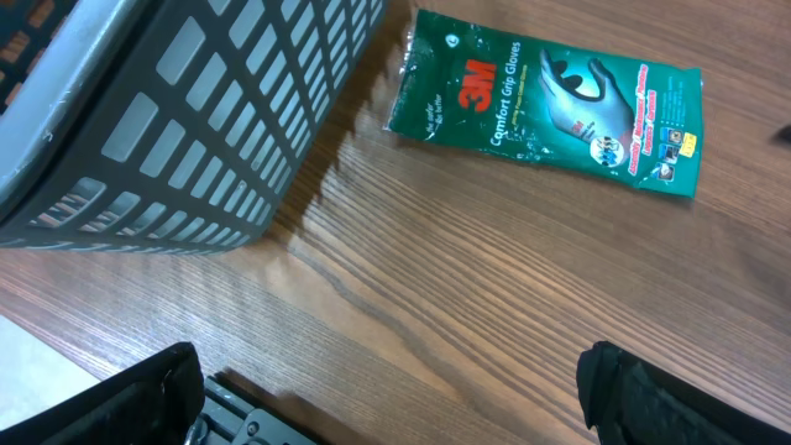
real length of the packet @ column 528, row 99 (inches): 11.5
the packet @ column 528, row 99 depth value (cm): 38.4
